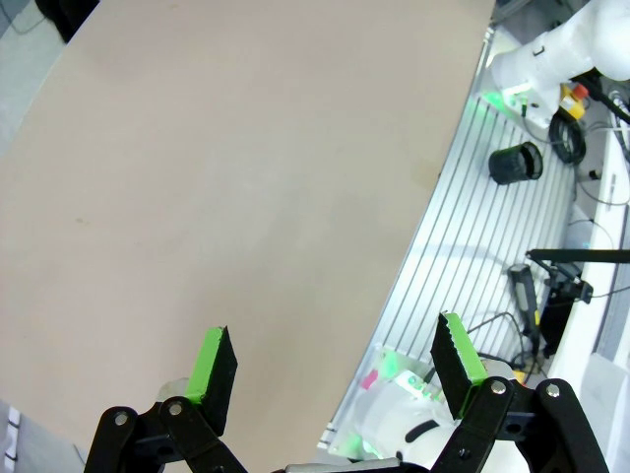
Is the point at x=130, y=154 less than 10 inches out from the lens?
No
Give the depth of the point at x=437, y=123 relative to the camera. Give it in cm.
53.3 centimeters
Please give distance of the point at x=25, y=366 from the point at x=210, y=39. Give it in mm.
554 millimeters
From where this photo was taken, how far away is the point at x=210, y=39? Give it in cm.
44.7 centimeters
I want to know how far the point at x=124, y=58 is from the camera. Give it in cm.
41.6 centimeters
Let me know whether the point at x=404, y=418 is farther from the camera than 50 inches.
No
